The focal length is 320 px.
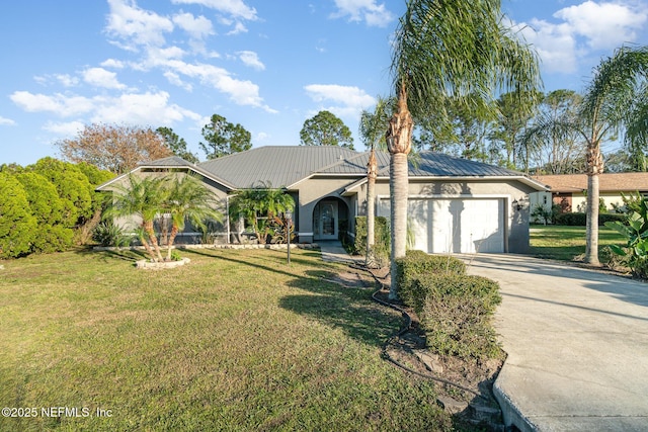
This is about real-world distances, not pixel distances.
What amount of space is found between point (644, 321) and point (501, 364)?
3.52 meters

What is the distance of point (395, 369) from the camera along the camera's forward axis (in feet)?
13.2

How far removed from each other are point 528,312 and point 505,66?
5.09m

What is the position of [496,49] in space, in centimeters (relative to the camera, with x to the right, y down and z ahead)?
(352, -341, 659)

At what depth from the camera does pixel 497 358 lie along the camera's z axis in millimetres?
4047

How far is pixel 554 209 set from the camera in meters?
29.2

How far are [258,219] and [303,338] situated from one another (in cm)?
1232

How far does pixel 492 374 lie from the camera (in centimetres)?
374

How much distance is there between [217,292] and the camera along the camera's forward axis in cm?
787

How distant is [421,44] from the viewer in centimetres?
662

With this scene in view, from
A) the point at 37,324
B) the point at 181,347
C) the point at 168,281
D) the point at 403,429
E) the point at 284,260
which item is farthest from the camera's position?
the point at 284,260

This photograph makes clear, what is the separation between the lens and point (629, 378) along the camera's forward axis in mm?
3508

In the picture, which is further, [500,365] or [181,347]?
[181,347]

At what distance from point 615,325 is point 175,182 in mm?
12138

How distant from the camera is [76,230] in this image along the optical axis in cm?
1781

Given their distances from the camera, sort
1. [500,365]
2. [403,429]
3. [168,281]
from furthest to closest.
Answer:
1. [168,281]
2. [500,365]
3. [403,429]

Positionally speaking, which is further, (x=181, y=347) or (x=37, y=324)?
(x=37, y=324)

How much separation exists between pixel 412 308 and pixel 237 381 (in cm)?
330

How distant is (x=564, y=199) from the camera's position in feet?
98.6

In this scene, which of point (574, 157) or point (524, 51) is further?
point (574, 157)

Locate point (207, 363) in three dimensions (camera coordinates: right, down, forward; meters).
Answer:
(-1.53, 1.94, 4.24)

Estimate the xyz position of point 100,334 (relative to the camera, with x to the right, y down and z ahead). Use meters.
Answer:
(-3.74, 1.98, 5.41)

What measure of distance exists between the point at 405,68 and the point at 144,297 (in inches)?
314
